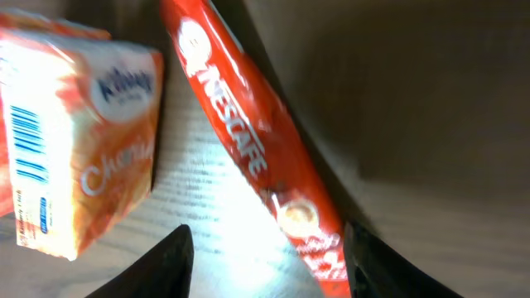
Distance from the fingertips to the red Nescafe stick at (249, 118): 5 cm.
